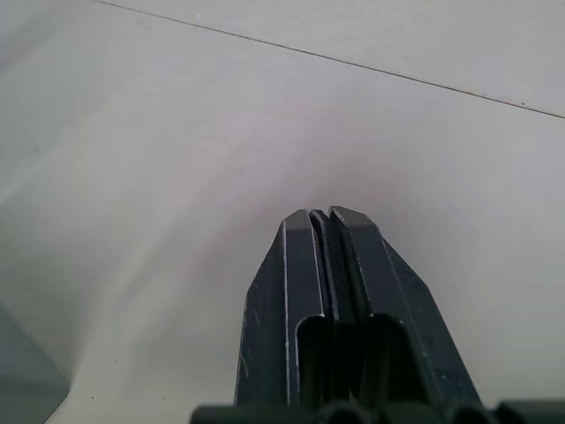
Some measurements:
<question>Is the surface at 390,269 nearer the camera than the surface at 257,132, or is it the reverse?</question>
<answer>The surface at 390,269.</answer>
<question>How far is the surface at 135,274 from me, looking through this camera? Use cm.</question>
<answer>Approximately 11.0 cm.</answer>
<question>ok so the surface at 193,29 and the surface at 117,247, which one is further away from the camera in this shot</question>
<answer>The surface at 193,29.</answer>
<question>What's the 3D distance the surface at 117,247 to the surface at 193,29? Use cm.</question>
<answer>Approximately 13.8 cm.</answer>
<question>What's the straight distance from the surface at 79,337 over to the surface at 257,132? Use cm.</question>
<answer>Approximately 9.7 cm.</answer>
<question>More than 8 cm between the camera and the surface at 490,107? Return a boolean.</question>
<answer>True</answer>
